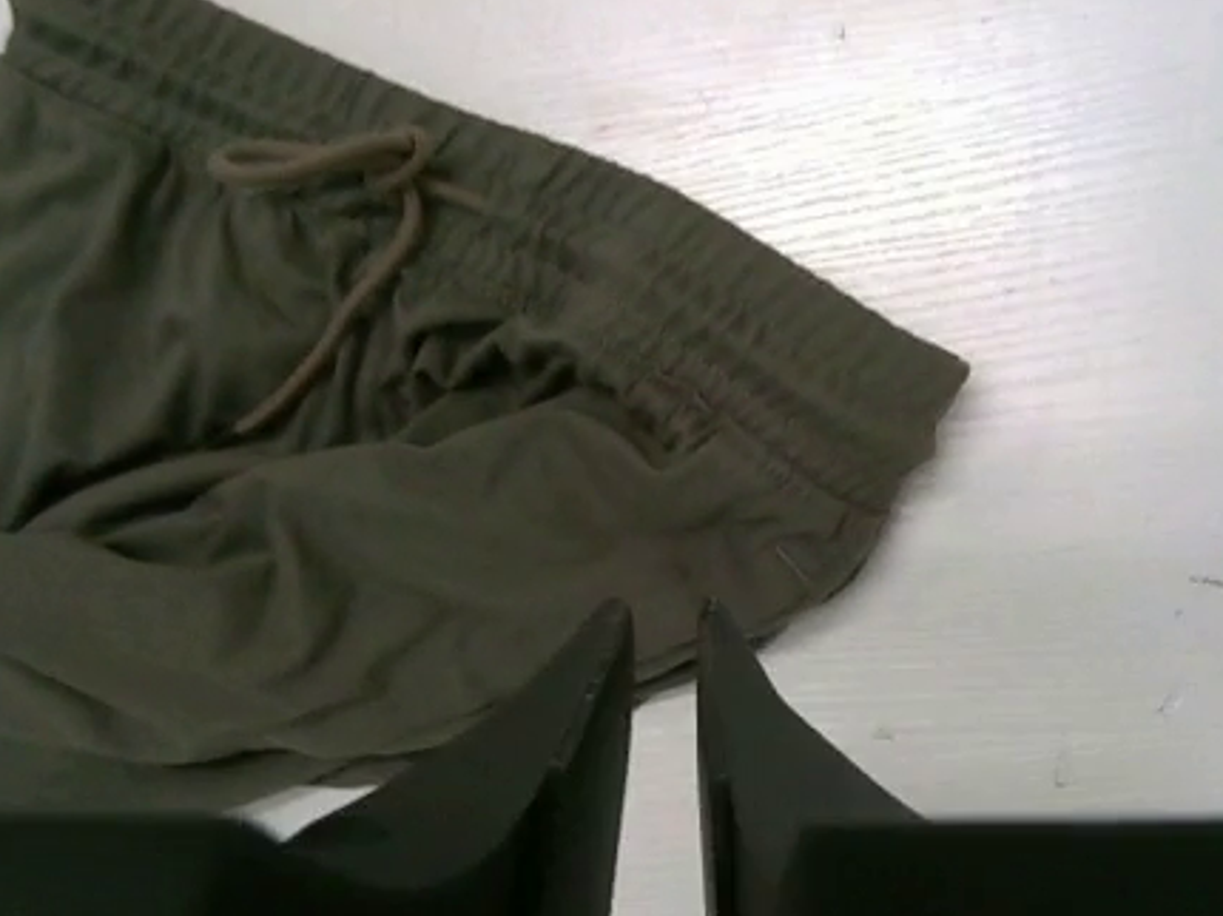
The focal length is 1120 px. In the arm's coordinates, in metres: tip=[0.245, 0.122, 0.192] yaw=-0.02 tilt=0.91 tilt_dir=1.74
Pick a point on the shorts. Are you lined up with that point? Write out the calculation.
Shorts: pixel (311, 490)
Where the gripper would land if lowered vertically: (822, 570)
Error right in the picture ≈ -0.146 m
Error up in the picture ≈ 0.021 m
Picture right, in the arm's axes = (cos(yaw), sin(yaw)) = (cos(-0.02), sin(-0.02)) = (1.000, -0.020)
Picture up, in the arm's axes = (-sin(yaw), cos(yaw)) = (0.020, 1.000)
Move = error right × picture right + error up × picture up = -0.146 × (1.000, -0.020) + 0.021 × (0.020, 1.000) = (-0.146, 0.024) m
Target = tip + move = (0.245, 0.122) + (-0.146, 0.024) = (0.099, 0.146) m
Length of the move = √((-0.146)² + 0.024²) = 0.148 m
Lined up (within 0.02 m)? 0.148 ≥ 0.02, so no
